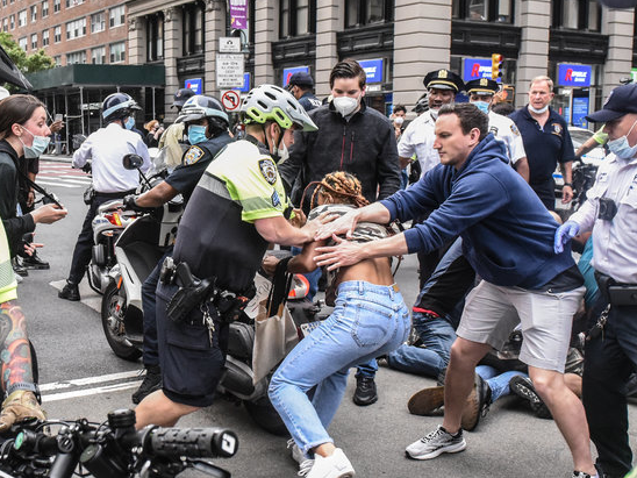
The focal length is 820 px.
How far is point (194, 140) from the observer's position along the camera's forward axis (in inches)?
263

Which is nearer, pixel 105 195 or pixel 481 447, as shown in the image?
pixel 481 447

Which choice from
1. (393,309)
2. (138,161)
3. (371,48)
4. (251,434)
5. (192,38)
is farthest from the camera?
(192,38)

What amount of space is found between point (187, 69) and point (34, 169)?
33880mm

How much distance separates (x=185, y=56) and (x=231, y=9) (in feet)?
73.4

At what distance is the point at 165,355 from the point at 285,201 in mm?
1003

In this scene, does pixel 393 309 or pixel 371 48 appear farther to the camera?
pixel 371 48

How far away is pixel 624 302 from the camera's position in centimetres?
418

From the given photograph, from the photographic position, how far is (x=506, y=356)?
6.06 meters

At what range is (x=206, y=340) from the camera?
4133 millimetres

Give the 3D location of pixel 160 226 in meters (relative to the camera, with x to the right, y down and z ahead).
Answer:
(-1.29, -0.10, 6.65)

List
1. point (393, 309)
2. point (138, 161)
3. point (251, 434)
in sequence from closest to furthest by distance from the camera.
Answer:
point (393, 309) → point (251, 434) → point (138, 161)

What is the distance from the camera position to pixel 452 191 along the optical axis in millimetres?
4461

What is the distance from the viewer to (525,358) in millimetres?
4401

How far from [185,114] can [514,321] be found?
3094 mm

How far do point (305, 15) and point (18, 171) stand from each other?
93.0 ft

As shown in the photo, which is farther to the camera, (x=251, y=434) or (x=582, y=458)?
(x=251, y=434)

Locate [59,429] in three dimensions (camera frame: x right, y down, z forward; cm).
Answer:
(-56, 41, 174)

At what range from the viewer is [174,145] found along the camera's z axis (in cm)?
910

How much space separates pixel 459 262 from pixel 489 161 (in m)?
2.02

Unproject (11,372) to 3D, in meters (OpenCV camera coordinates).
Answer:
(-0.88, 0.38, 2.30)

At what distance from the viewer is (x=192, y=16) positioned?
135 ft

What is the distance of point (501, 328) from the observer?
4.70m
